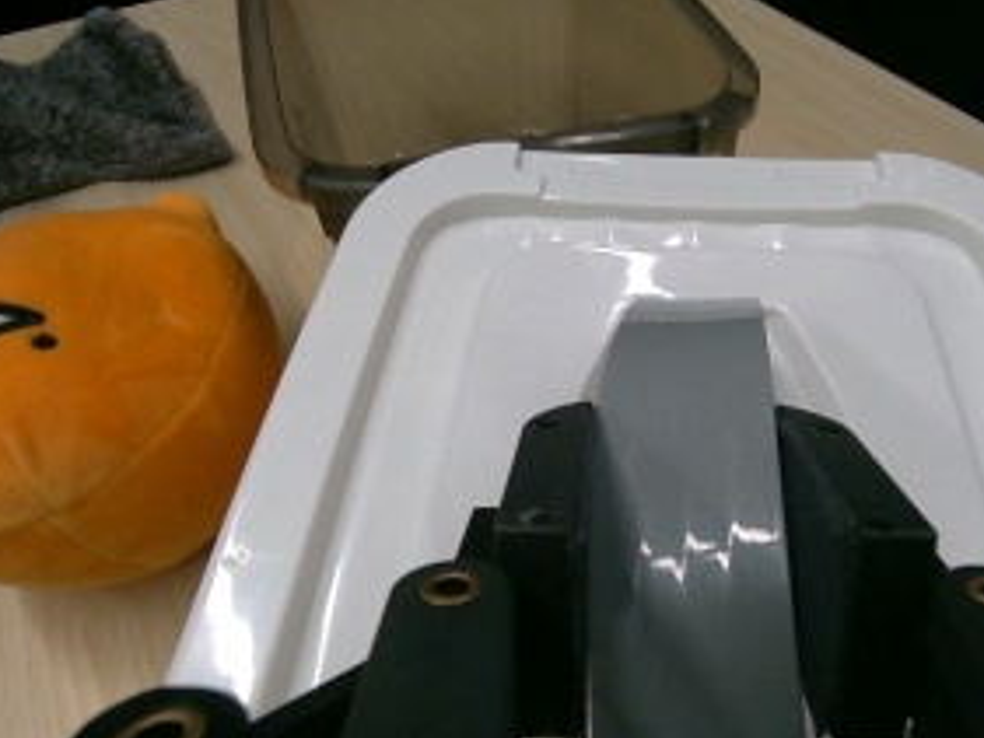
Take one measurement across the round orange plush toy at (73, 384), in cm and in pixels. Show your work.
True size ≈ 12.0 cm
Endpoints: (73, 215), (73, 582)
Size in the image = 582 - 215 = 367 px
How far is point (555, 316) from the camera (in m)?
0.166
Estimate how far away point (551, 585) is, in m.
0.071
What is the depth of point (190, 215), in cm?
29.0
